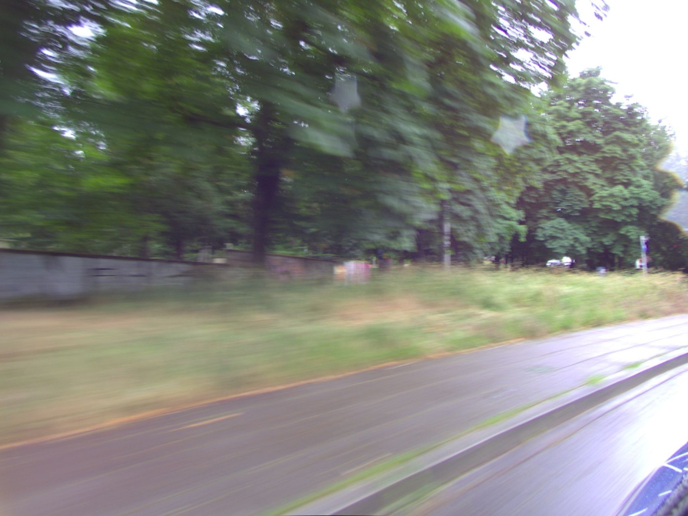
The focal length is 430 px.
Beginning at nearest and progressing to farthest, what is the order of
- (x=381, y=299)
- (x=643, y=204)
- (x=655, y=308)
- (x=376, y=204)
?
(x=376, y=204) < (x=381, y=299) < (x=655, y=308) < (x=643, y=204)

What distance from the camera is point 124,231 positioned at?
1880 centimetres

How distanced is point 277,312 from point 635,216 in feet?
115

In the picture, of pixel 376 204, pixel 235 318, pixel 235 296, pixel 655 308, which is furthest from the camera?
pixel 655 308

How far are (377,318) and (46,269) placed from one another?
10532 mm

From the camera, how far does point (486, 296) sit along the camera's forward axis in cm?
962

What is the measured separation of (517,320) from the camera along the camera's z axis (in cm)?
796

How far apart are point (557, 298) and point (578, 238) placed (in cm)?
2649

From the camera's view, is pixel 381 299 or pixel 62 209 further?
pixel 62 209

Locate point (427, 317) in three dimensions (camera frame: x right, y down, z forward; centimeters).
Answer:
(151, 104, 778)

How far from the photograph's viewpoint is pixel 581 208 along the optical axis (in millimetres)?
33530

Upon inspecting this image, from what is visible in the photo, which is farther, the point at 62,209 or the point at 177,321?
the point at 62,209

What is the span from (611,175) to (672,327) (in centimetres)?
3034

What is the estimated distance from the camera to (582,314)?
9.34m

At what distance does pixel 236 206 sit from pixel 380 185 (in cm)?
1064

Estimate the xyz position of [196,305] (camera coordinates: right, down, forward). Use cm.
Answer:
(-239, 74, 686)

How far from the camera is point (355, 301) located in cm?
809

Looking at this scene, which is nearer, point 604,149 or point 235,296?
point 235,296

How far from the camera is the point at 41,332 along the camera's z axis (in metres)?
4.70

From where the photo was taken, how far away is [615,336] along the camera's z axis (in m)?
7.98

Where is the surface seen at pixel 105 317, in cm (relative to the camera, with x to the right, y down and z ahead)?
(-330, 80, 583)

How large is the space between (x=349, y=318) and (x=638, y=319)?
8.01 m

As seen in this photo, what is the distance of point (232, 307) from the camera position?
282 inches
